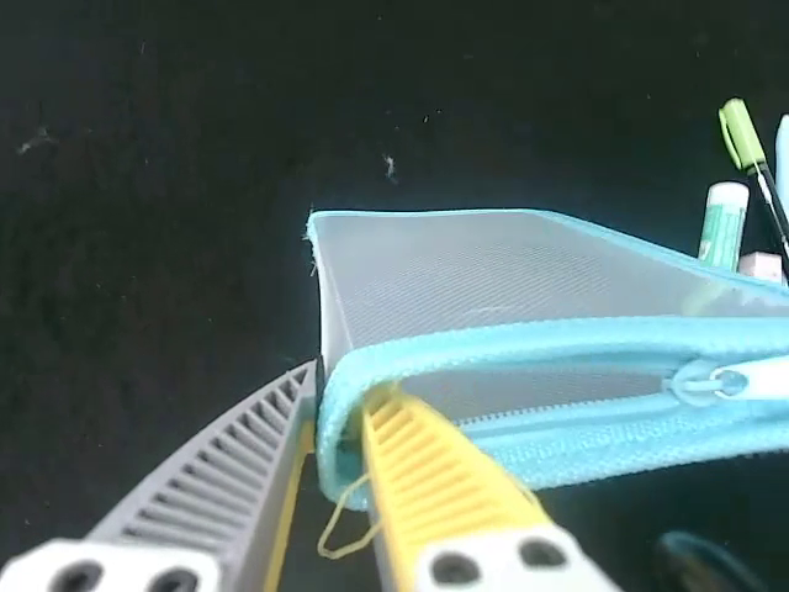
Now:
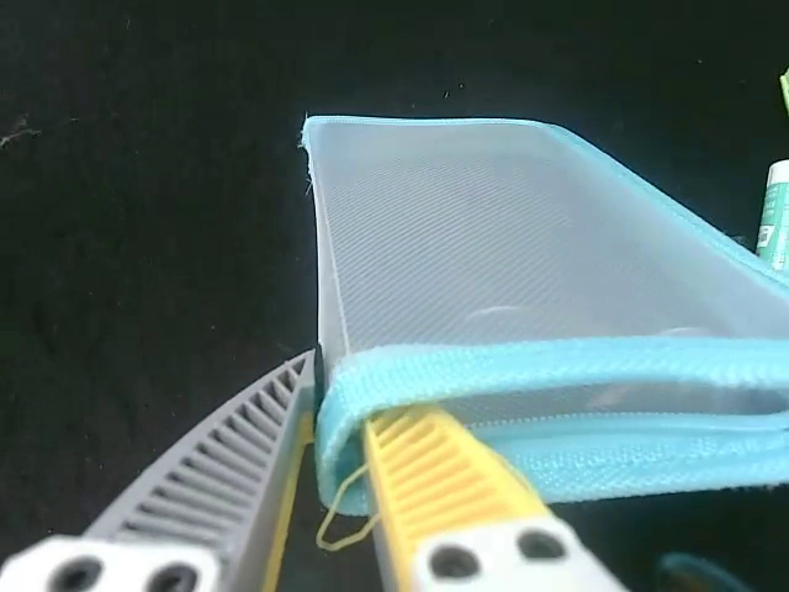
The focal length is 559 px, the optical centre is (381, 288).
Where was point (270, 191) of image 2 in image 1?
[266, 200]
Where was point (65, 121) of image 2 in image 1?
[82, 132]
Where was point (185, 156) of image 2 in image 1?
[190, 166]
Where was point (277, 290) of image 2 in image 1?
[269, 288]
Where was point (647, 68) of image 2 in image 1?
[602, 103]
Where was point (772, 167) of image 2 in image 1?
[710, 190]
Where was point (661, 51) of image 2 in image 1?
[614, 88]
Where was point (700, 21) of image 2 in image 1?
[650, 64]
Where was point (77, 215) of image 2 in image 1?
[89, 216]
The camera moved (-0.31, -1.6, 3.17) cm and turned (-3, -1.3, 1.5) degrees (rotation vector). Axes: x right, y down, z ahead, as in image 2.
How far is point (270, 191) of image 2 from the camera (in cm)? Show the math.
In image 1: (266, 200)
Lens distortion: small
With the camera's turn undone = (266, 200) rotated by (3, 1.3, -1.5) degrees = (275, 173)
Disparity in y = 173 - 191 = -18 px
Pixels from centre = 173 - 288 = -115 px
Depth = (focal length * move down - pixels from centre * move ahead) / disparity = (559 * (-1.6) - (-115) * 3.17) / (-18) = (-894.4 - (-364.55)) / (-18) = -529.85 / (-18) = 29.4 cm
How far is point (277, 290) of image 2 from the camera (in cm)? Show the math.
In image 1: (269, 288)
Lens distortion: small
With the camera's turn undone = (269, 288) rotated by (3, 1.3, -1.5) degrees = (282, 262)
Disparity in y = 262 - 290 = -28 px
Pixels from centre = 262 - 288 = -26 px
Depth = (focal length * move down - pixels from centre * move ahead) / disparity = (559 * (-1.6) - (-26) * 3.17) / (-28) = (-894.4 - (-82.42)) / (-28) = -811.98 / (-28) = 29.0 cm
